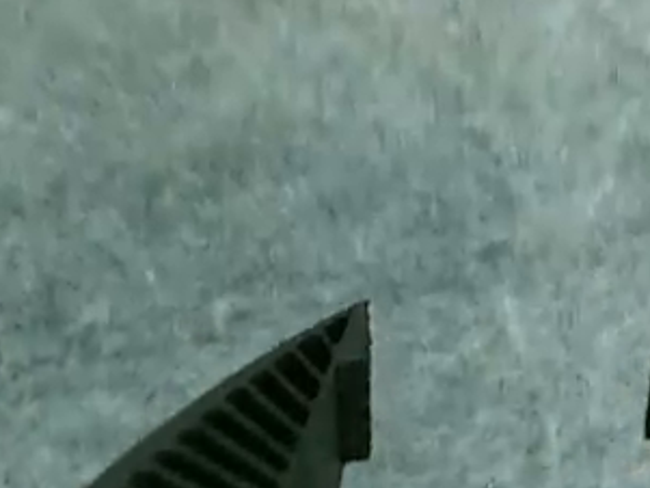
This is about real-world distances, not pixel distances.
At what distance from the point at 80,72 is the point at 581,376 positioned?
114mm

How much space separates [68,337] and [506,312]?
0.274 ft

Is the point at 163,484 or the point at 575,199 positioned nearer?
the point at 163,484

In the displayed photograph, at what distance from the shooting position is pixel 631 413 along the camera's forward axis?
0.584 ft

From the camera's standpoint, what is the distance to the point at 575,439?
0.18 meters

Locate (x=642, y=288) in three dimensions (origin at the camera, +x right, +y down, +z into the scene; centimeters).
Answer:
(5.9, 0.8, 17.9)

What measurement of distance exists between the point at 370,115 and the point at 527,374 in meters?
0.06

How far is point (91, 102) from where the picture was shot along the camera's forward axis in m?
0.20

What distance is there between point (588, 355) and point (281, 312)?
0.06 meters

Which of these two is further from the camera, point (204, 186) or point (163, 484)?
point (204, 186)

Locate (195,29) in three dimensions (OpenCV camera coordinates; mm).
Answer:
(-26, -43, 196)

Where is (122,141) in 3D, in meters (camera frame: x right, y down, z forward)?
(-0.040, -0.020, 0.196)

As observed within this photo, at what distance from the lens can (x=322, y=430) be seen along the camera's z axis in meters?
0.12

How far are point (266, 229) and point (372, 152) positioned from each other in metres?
0.03

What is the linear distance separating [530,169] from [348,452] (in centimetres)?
7.8

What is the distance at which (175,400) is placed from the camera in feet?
0.62

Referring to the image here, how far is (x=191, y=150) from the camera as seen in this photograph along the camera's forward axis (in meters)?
0.19

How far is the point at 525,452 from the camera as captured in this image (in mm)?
180

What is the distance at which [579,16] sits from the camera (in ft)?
0.60

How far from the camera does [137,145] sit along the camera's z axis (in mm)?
195
